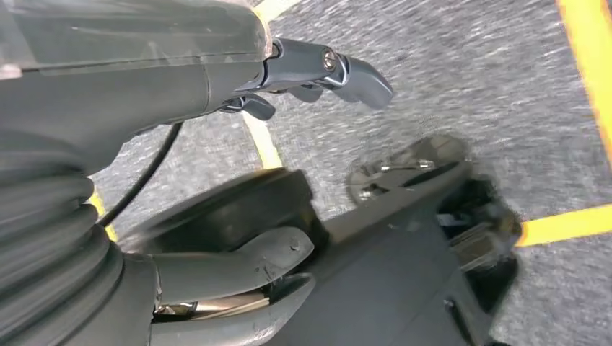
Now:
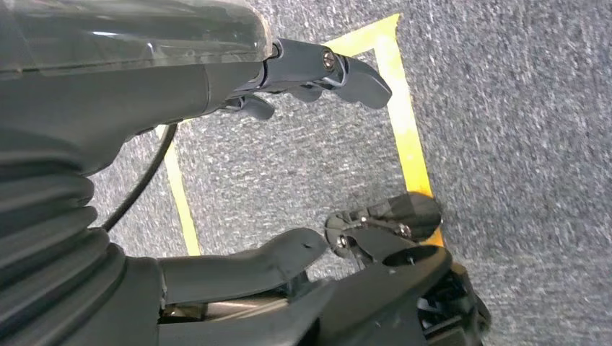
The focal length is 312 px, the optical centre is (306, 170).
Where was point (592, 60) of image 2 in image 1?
out of view
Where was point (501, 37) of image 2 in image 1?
out of view
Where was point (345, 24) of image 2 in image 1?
out of view
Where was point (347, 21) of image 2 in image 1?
out of view
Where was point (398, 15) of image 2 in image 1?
out of view
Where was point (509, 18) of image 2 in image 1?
out of view
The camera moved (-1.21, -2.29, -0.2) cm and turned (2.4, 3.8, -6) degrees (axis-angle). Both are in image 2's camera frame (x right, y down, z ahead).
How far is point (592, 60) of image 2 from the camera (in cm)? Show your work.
Match in image 1: out of view, so can't triangulate
Estimated depth ≈ 14.8 cm
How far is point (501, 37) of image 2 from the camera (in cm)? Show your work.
Match in image 1: out of view, so can't triangulate
Estimated depth ≈ 16.2 cm
